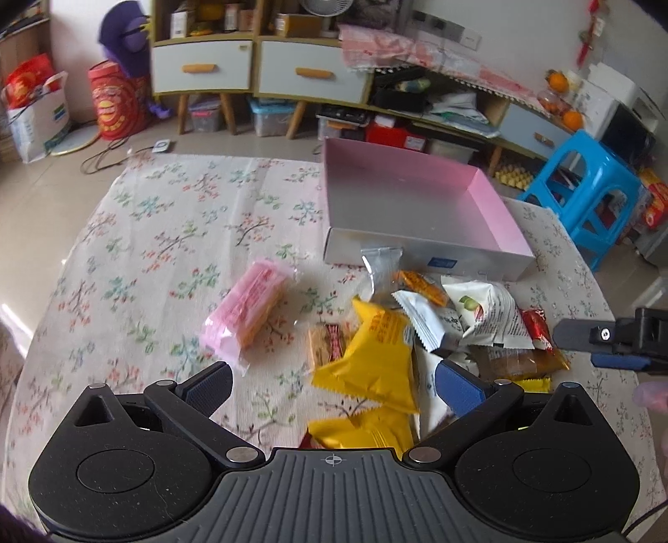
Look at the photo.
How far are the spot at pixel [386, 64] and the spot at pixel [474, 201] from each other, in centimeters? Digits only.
70.8
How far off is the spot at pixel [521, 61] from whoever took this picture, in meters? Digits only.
0.926
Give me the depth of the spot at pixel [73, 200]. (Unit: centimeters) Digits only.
74.0
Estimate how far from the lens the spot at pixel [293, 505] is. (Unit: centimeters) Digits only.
4.5
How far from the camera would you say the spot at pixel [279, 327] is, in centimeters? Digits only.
26.5
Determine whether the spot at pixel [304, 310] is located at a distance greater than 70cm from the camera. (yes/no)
no
